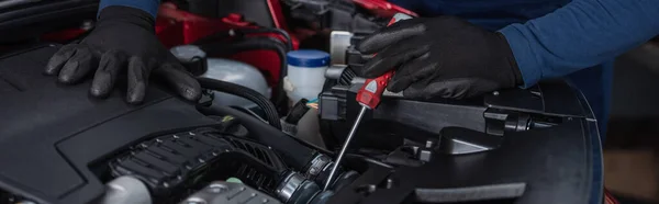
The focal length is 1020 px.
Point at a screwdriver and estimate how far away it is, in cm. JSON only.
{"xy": [367, 103], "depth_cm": 112.1}
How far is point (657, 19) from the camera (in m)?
1.25
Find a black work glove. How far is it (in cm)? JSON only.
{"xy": [440, 58], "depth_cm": 114.9}
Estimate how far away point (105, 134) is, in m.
1.00
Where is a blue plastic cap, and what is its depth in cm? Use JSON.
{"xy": [308, 58], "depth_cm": 141.5}
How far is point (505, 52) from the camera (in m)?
1.20
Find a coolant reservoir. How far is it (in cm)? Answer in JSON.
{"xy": [226, 75], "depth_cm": 142.3}
